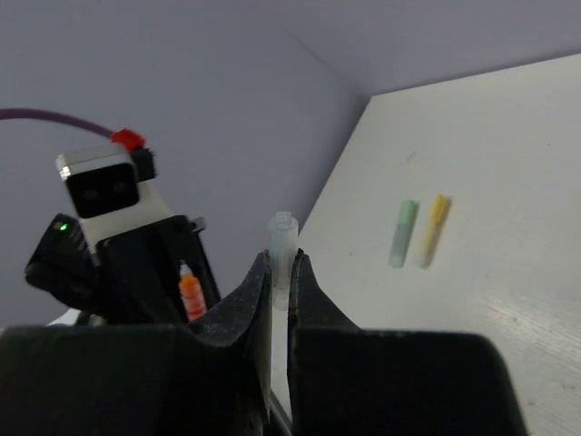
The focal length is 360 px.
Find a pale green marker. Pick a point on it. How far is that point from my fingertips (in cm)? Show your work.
Where the fingertips would meet: at (285, 260), depth ≈ 14.9 cm
Pale green marker: at (408, 209), depth ≈ 60.4 cm
Ahead = object depth − fingertip depth = 60.4 − 14.9 = 45.5 cm
Right of the fingertips ≈ 19.3 cm
Down from the fingertips ≈ -3.0 cm
Total distance = √(ahead² + right² + down²) = √(45.5² + 19.3² + (-3.0)²) = 49.5 cm
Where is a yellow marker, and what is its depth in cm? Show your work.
Location: (438, 206)
Opposite edges: (419, 266), (442, 195)
Apparent size = √((442 − 419)² + (266 − 195)²) = 75 px
Actual size ≈ 11.6 cm
Distance from the camera = focal length × actual size / apparent size = 360 × 11.6 / 75 = 55.7 cm
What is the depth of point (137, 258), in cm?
22.7
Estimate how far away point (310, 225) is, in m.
0.869
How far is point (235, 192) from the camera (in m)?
0.855
